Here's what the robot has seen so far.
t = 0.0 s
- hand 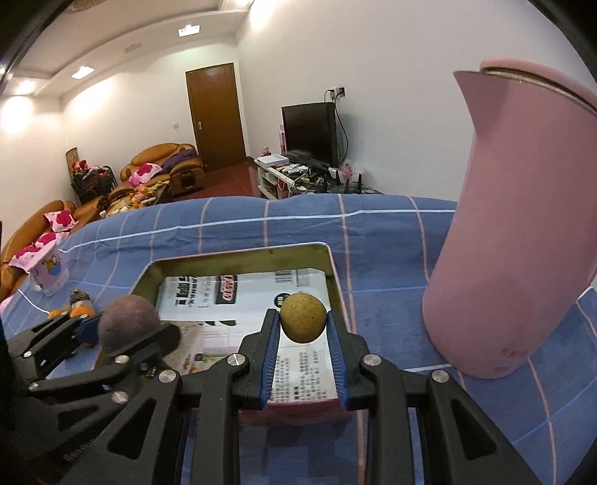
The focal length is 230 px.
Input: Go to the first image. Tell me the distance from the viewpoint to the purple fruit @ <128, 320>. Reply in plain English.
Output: 101 millimeters or so.
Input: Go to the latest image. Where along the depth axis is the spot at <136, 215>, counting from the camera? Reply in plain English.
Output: About 311 millimeters.
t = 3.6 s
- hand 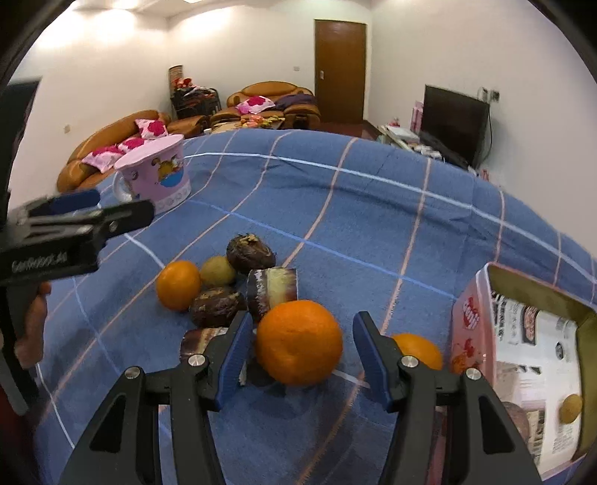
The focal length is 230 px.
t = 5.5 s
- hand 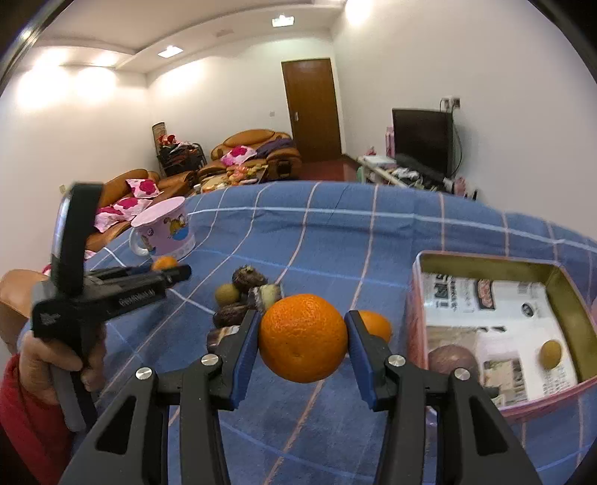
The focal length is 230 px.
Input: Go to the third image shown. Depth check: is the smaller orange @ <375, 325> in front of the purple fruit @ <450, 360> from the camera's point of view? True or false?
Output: False.
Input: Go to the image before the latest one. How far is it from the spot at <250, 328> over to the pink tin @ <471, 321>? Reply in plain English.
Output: Looks like 134 millimeters.
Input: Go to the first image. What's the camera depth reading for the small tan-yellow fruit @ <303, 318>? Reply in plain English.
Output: Roughly 111 millimeters.
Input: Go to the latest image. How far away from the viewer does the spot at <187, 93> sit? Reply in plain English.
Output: Approximately 3078 millimeters.
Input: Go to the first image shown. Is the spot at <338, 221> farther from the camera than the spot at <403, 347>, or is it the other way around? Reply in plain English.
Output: My answer is the spot at <338, 221>.
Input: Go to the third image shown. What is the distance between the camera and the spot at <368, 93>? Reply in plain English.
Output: Estimated at 2310 millimeters.
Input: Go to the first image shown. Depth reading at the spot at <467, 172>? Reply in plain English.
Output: 124 millimeters, roughly.
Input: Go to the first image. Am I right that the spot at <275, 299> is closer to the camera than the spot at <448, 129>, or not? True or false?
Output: True.
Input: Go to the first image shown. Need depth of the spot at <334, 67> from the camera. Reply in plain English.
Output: Maybe 1176 millimeters.
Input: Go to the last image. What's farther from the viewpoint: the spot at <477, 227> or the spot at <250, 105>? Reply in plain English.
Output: the spot at <250, 105>
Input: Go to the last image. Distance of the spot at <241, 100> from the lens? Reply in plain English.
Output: About 3331 millimeters.
